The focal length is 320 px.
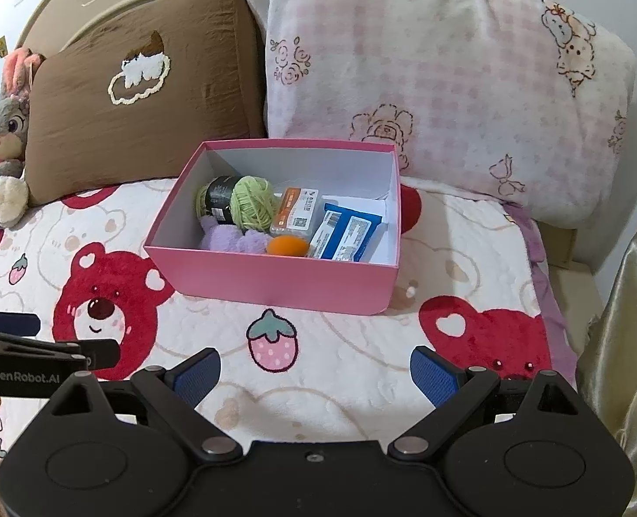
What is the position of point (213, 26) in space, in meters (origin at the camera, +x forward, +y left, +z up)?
(0.388, 0.158, 0.361)

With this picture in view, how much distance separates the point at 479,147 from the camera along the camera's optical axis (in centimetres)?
43.6

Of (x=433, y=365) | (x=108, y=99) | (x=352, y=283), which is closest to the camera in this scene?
(x=433, y=365)

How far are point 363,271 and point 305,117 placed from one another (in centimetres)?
28.6

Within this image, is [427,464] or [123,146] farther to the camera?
[123,146]

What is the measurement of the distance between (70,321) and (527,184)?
76.0cm

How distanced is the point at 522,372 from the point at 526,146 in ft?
1.09

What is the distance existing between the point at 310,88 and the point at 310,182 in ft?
0.48

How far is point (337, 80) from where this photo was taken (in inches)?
16.59

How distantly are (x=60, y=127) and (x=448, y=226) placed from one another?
773 millimetres

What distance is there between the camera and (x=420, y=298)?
0.40 m

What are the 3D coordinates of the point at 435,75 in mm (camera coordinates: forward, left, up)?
(387, -164, 262)

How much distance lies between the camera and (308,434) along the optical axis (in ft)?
1.00

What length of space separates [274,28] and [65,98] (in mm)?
470

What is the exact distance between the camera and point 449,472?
1.74 inches

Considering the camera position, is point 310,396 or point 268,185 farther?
point 268,185

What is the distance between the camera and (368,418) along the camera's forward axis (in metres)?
0.31

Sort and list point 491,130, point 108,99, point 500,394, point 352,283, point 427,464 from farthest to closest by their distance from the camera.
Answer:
1. point 108,99
2. point 491,130
3. point 352,283
4. point 500,394
5. point 427,464

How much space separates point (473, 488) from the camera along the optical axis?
39mm

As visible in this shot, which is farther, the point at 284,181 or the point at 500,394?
the point at 284,181

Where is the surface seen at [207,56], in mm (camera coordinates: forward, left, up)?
(411, 169, 315)

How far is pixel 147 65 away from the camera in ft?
1.38

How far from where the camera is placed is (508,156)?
42.9 cm
